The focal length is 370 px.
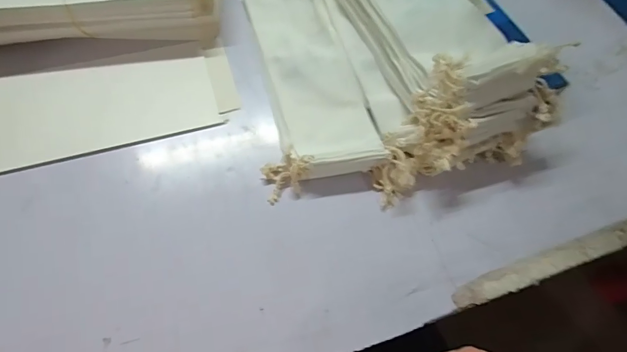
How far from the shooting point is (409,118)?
42.5 centimetres

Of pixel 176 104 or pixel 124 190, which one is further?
pixel 176 104

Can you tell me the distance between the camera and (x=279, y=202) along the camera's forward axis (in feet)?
1.30

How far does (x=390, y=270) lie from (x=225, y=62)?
31.6cm

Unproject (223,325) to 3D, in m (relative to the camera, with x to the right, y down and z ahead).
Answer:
(-0.086, 0.140, 0.348)

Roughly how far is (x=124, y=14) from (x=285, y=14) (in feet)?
0.67

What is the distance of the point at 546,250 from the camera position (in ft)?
1.33

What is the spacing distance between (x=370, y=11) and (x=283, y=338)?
14.80 inches

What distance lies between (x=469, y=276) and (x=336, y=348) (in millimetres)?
150

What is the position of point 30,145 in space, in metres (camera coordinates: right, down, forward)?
(-0.342, -0.036, 0.416)

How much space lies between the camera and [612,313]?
1.23 meters

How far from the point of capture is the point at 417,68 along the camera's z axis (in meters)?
0.40

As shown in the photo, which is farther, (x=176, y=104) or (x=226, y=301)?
(x=176, y=104)

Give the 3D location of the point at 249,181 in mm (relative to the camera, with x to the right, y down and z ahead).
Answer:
(-72, 6, 404)

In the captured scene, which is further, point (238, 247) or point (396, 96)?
point (396, 96)

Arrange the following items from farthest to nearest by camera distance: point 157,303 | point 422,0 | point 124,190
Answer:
point 422,0 > point 124,190 > point 157,303

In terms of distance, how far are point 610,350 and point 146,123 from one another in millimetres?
1508

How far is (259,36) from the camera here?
475 millimetres

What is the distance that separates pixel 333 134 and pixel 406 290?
17.8cm

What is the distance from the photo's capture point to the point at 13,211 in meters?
0.36

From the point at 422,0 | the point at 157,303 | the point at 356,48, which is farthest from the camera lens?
the point at 356,48

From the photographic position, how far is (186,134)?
0.41 meters

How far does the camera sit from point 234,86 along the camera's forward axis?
44.5 centimetres
